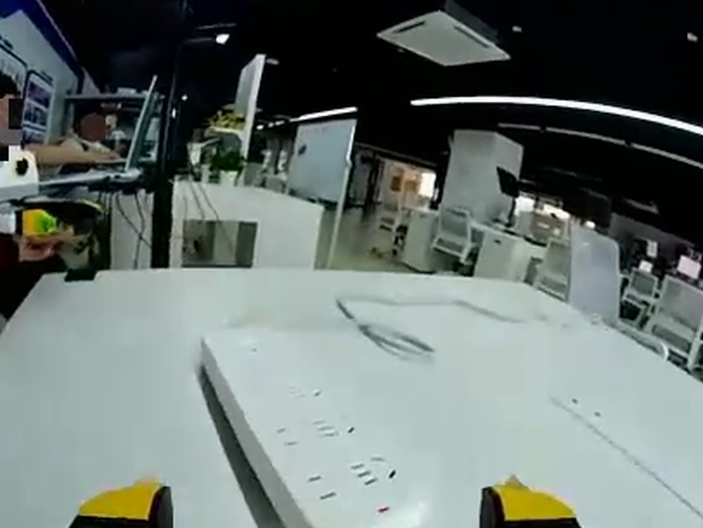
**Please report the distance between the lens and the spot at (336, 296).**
roughly 55.2 cm

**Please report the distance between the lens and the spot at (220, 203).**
roughly 188.3 cm

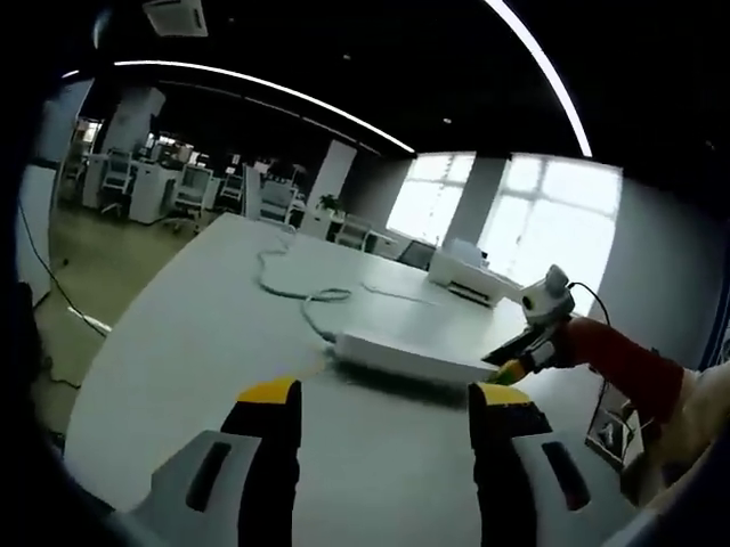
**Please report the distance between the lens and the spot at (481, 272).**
roughly 115.5 cm

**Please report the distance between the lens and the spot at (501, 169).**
roughly 286.0 cm

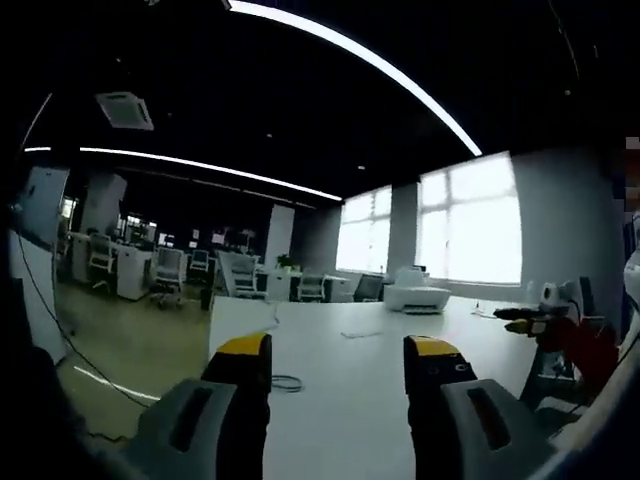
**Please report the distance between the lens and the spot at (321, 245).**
roughly 547.4 cm

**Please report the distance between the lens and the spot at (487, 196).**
roughly 224.3 cm

